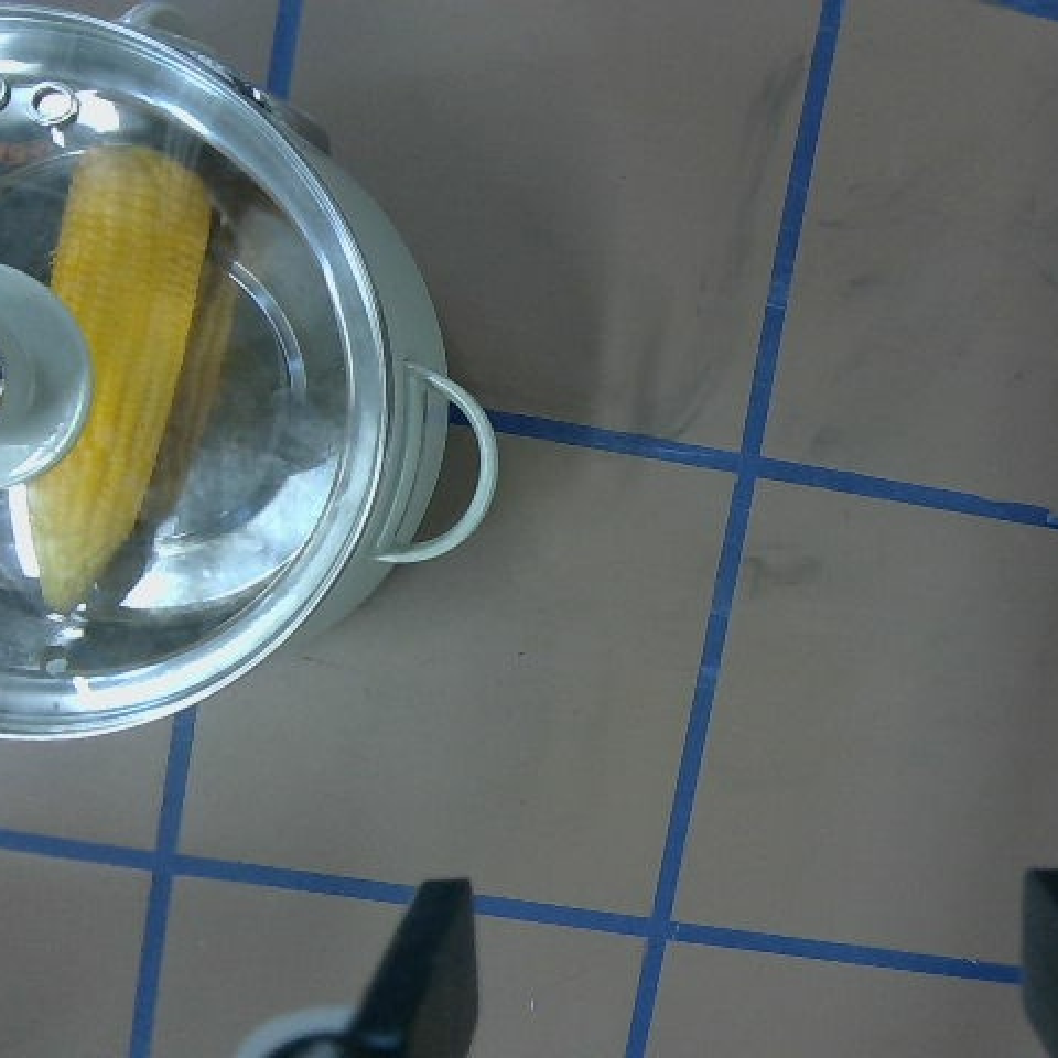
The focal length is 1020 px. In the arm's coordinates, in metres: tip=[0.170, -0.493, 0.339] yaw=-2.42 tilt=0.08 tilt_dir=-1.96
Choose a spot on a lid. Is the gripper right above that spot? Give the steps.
Lid: at (243, 552)
Spot straight below the gripper: (641, 610)
Gap right in the picture ≈ -0.158 m
Gap up in the picture ≈ 0.039 m
Picture right, in the arm's axes = (cos(yaw), sin(yaw)) = (cos(-2.42), sin(-2.42)) = (-0.751, -0.661)
Picture up, in the arm's axes = (-sin(yaw), cos(yaw)) = (0.661, -0.751)
Move = gap right × picture right + gap up × picture up = -0.158 × (-0.751, -0.661) + 0.039 × (0.661, -0.751) = (0.144, 0.075) m
New position = tip + move = (0.170, -0.493) + (0.144, 0.075) = (0.314, -0.418) m
Length of the move = √(0.144² + 0.075²) = 0.162 m
Lined up (within 0.02 m)? 0.162 ≥ 0.02, so no
